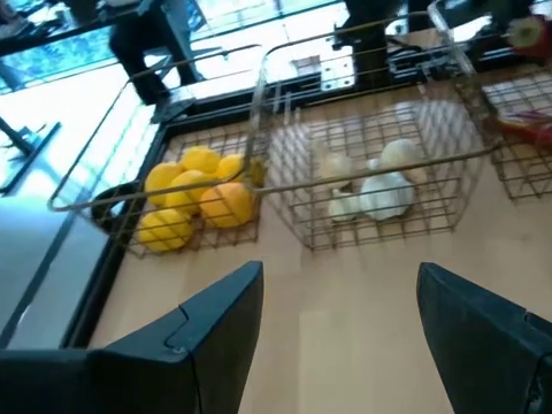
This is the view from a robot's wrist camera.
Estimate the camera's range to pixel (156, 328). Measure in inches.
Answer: The camera is 2.7 inches from pixel (156, 328).
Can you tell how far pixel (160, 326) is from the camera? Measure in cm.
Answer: 6.9 centimetres or so.
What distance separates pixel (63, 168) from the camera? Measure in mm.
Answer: About 2559 millimetres.
